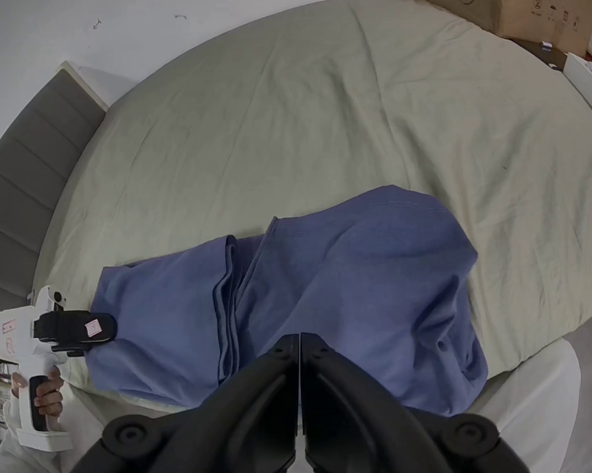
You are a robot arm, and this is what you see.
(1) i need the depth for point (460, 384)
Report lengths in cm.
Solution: Approx. 12.4cm.
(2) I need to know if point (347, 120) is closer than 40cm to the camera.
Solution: Yes.
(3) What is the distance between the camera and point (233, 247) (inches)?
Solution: Approx. 8.9in.
